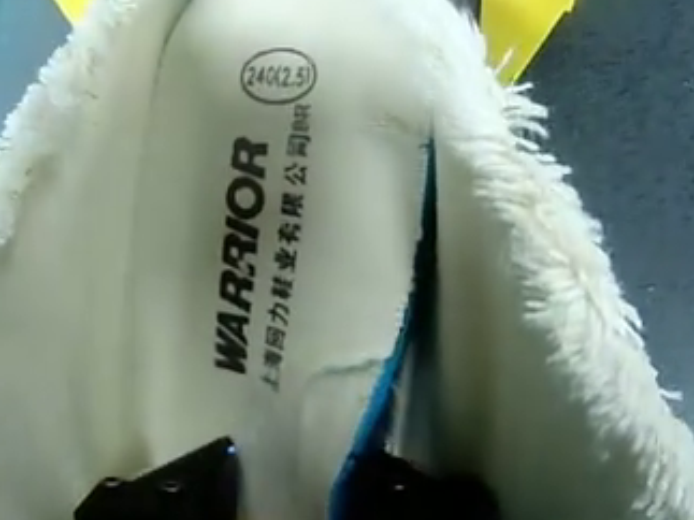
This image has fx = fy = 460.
Input: Need depth of the spot at pixel (160,177) from the camera. (in cm)
Output: 9.0 centimetres or so.
Input: Where along the depth axis is the spot at pixel (145,54), counting from the camera in cm?
Output: That's 8.0 centimetres.
Input: Depth estimate for the spot at pixel (381,112), please. (in cm)
Output: I'd say 8.4 centimetres.
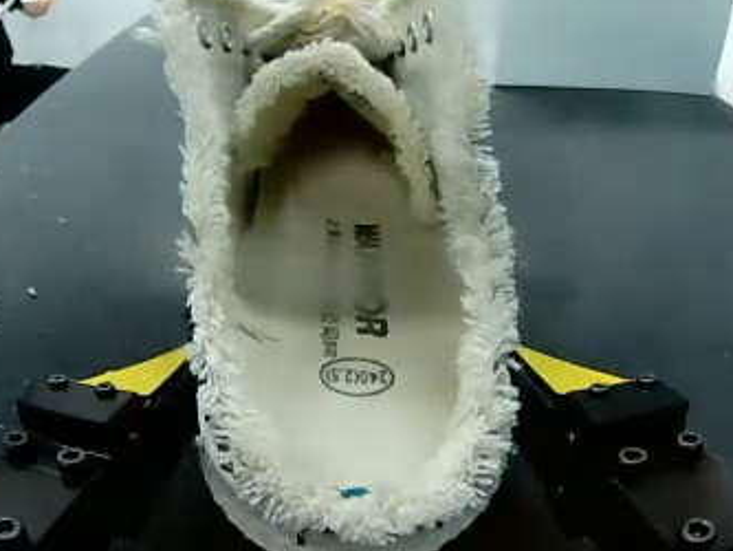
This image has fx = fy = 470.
Input: Need depth of the spot at pixel (553,547) from the camera. (in cm)
Output: 9.6 centimetres or so.
Input: Where along the depth axis is the spot at pixel (104,254), counting from the camera in cm?
Output: That's 16.8 centimetres.
Input: Depth estimate for the spot at pixel (456,201), please. (in cm)
Output: I'd say 10.2 centimetres.
